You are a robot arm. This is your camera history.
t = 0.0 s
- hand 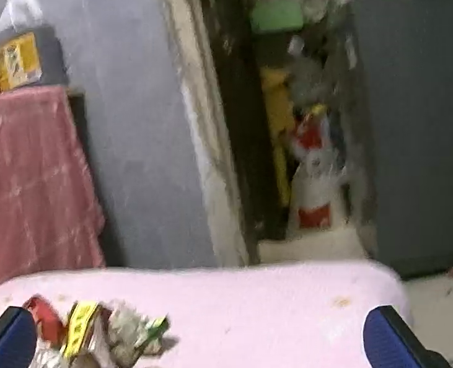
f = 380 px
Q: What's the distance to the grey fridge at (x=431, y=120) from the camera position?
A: The camera is 93.4 cm from the grey fridge at (x=431, y=120).
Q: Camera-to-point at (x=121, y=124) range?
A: That's 72.3 cm.
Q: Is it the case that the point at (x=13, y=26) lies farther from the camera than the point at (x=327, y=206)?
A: No
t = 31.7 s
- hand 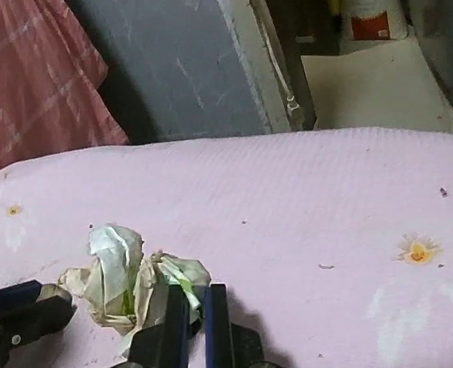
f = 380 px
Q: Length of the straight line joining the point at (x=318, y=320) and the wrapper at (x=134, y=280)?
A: Just about 6.7 cm.
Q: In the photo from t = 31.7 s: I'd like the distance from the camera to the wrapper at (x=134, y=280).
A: Its depth is about 12.9 cm.
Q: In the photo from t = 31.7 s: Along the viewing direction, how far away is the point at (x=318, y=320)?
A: The depth is 12.7 cm.
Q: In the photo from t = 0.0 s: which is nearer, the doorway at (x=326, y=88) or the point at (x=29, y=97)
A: The point at (x=29, y=97) is in front.
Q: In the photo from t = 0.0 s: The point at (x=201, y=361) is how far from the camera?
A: 24.3 cm from the camera.
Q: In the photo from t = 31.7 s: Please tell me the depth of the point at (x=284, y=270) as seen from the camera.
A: Close to 15.0 cm.
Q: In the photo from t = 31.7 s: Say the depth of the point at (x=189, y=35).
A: 56.7 cm.
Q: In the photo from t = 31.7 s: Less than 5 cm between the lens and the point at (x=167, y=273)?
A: No
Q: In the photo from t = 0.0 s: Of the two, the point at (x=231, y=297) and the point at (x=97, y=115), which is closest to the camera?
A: The closer one is the point at (x=231, y=297).
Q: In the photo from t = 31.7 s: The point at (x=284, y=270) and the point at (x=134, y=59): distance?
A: It comes to 56.4 cm.
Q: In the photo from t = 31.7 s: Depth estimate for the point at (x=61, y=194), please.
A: Roughly 26.1 cm from the viewpoint.
